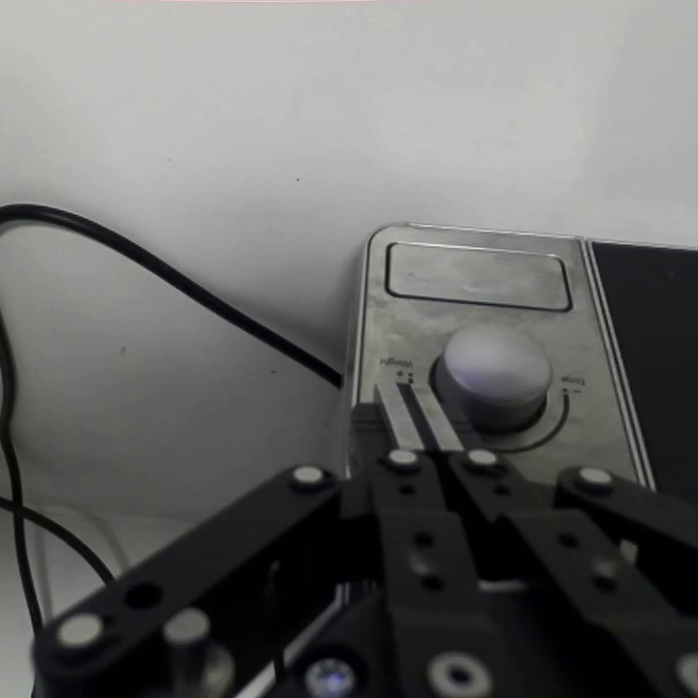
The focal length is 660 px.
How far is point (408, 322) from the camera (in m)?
0.212
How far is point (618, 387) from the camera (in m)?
0.195
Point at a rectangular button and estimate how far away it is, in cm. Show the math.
Pixel: (478, 276)
Endpoints: (386, 268), (567, 284)
Size in the image = √((567 - 386)² + (284 - 268)²) = 182 px
True size ≈ 6.1 cm
Depth = focal length × true size / size in the image = 660 × 6.1 / 182 = 22.1 cm
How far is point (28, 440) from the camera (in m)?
0.436
